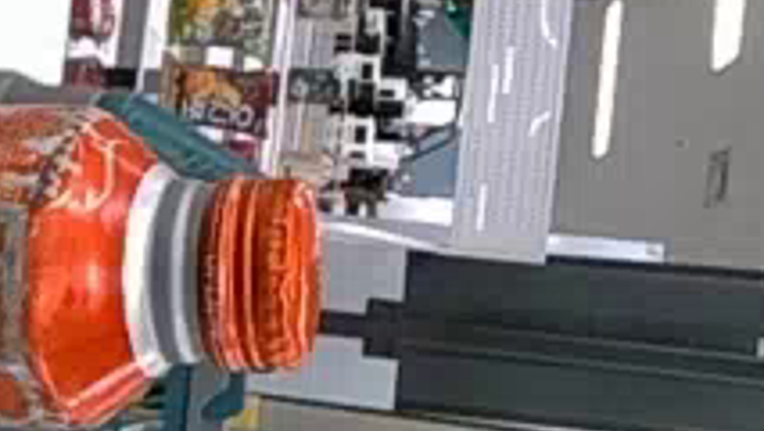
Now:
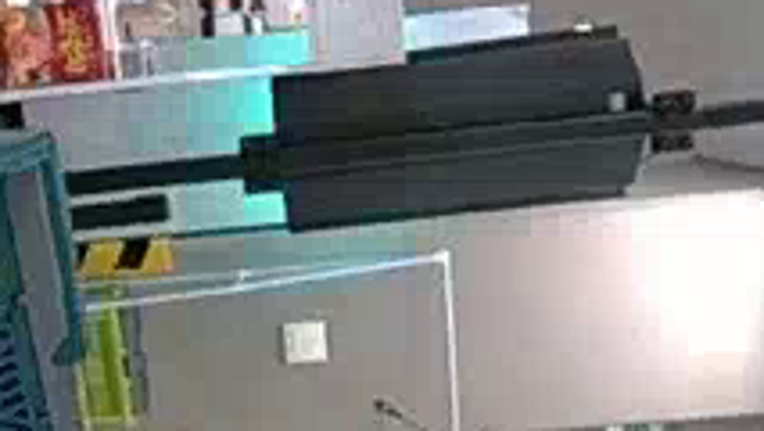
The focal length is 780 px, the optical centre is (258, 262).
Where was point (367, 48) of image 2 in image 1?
[508, 244]
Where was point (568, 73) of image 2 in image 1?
[718, 306]
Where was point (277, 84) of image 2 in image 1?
[413, 257]
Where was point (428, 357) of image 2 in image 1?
out of view
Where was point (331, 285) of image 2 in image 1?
out of view
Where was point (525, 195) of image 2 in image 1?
[653, 424]
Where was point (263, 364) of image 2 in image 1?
out of view
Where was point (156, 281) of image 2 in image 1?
out of view
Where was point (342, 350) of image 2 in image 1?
out of view
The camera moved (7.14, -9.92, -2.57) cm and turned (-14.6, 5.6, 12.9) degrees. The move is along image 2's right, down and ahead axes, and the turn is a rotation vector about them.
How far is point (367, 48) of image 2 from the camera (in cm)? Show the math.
Match in image 1: (508, 244)
Lens distortion: small
With the camera's turn undone = (508, 244) rotated by (14.6, -5.6, -12.9) degrees = (403, -5)
Parallax in y = -5 − 48 = -53 px
Pixels from centre = -5 − 262 = -267 px
Depth = (focal length × move down − pixels from centre × move ahead) / parallax = (780 × (-9.92) − (-267) × (-2.57)) / (-53) = (-7737.6 − 686.19) / (-53) = -8423.79 / (-53) = 158.9 cm
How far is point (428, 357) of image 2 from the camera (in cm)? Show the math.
Match in image 1: out of view, so can't triangulate
Depth by eye ≈ 234.4 cm
